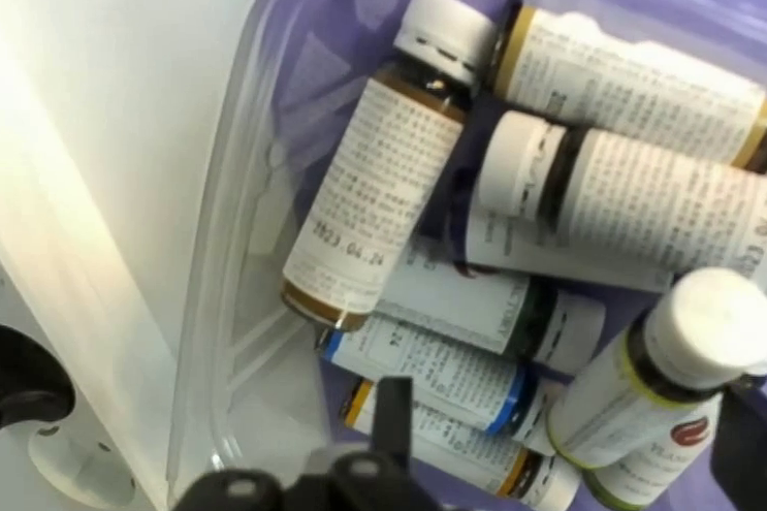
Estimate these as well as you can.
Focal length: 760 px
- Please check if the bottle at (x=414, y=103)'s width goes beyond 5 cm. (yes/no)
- No.
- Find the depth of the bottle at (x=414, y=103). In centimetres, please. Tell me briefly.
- Its depth is about 16.1 cm.
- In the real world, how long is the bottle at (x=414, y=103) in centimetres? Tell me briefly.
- It's about 7.7 cm long.
